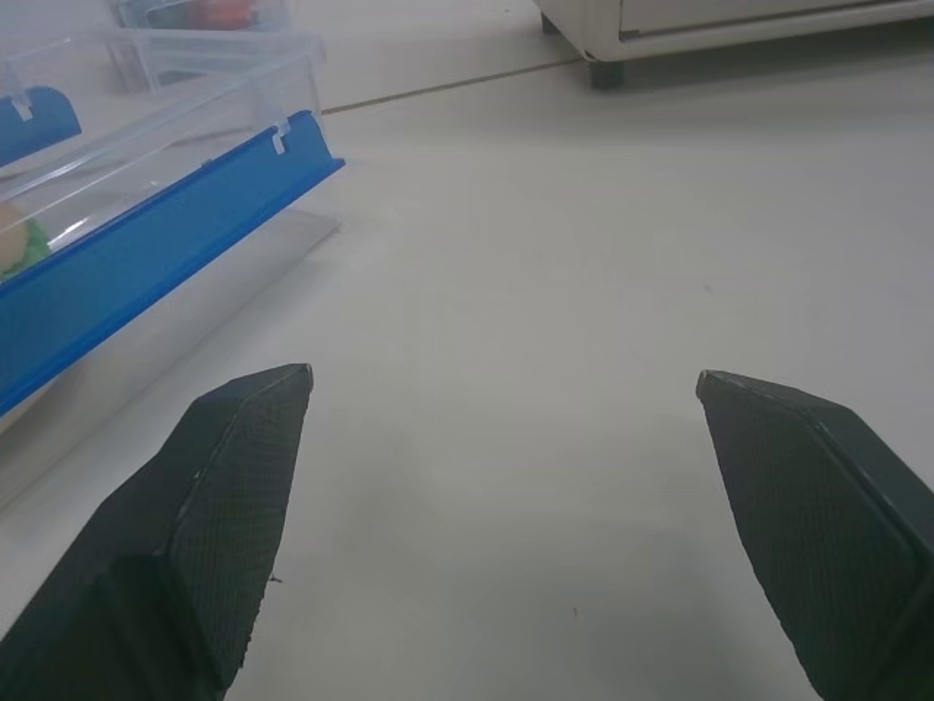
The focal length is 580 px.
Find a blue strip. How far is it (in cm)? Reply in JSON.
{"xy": [69, 303], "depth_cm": 13.7}
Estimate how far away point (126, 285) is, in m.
0.147
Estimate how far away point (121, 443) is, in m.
0.151
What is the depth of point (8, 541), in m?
0.133
